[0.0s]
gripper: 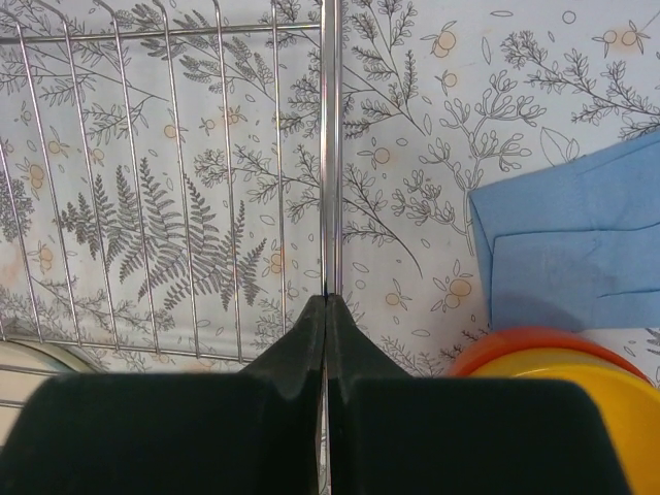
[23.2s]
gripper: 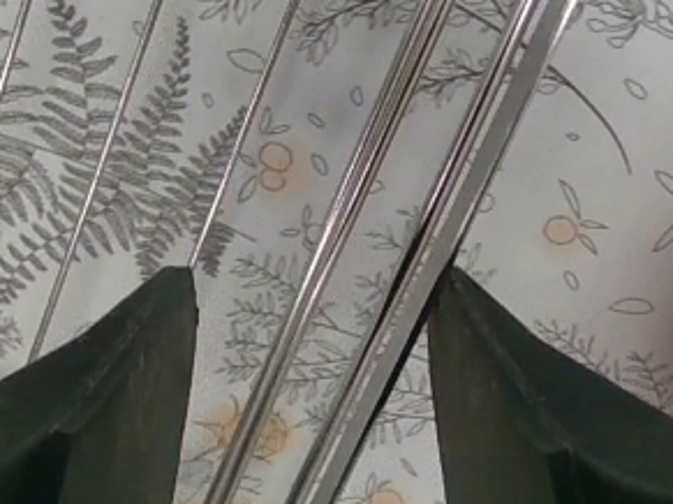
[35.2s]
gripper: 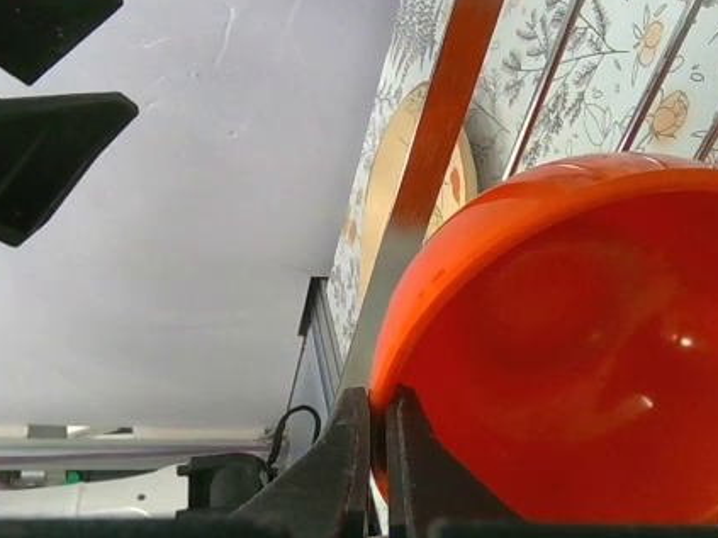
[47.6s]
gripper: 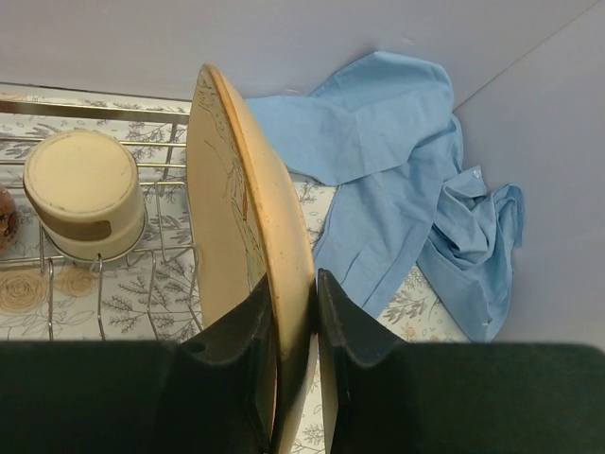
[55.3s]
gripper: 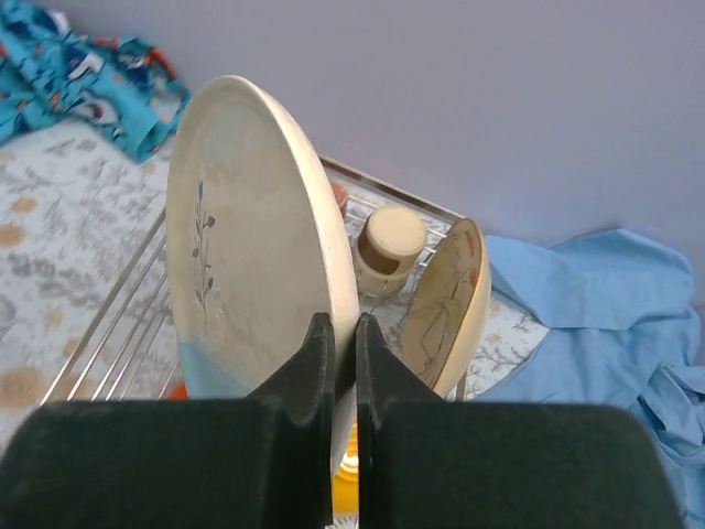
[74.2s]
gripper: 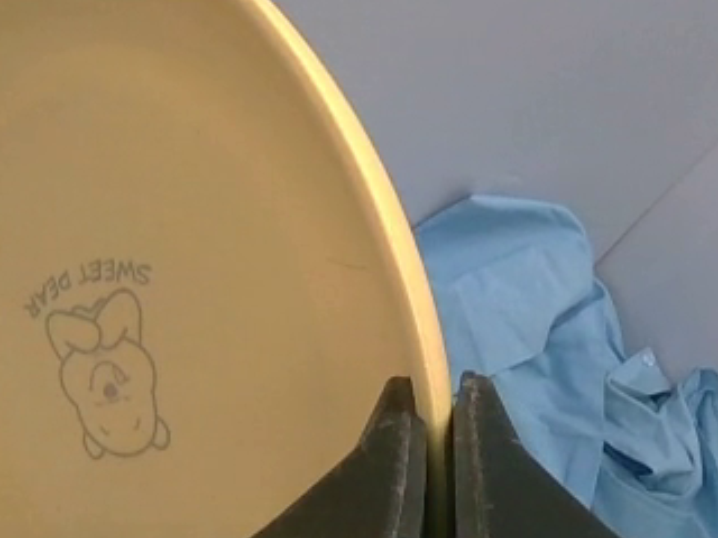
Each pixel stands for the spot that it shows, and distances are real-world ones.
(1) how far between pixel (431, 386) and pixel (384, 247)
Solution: approximately 2.0 cm
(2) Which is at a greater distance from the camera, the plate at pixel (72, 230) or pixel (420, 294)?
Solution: the plate at pixel (72, 230)
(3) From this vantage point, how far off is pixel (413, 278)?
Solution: approximately 12.5 cm
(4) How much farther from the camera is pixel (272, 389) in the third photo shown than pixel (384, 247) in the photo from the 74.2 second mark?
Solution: 79.7 cm
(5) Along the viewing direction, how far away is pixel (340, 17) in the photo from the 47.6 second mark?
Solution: approximately 37.9 cm
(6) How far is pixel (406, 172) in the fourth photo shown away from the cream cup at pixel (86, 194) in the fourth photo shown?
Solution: approximately 36.9 cm
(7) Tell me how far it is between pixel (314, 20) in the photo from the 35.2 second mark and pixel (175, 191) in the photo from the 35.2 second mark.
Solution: approximately 22.8 cm
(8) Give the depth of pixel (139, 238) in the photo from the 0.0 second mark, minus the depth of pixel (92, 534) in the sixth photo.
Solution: 7.4 cm
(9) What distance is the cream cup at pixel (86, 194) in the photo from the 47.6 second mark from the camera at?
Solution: approximately 23.1 cm
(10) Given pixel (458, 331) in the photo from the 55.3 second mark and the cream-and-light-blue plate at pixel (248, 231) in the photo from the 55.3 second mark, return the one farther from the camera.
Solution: pixel (458, 331) in the photo from the 55.3 second mark
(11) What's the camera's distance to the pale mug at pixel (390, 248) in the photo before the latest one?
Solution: approximately 43.0 cm
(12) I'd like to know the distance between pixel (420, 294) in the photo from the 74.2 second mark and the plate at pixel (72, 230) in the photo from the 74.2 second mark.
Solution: approximately 9.9 cm
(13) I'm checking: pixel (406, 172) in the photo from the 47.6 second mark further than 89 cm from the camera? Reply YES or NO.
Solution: NO
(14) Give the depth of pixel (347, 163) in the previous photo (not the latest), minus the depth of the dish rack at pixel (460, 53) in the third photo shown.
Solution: 41.7 cm
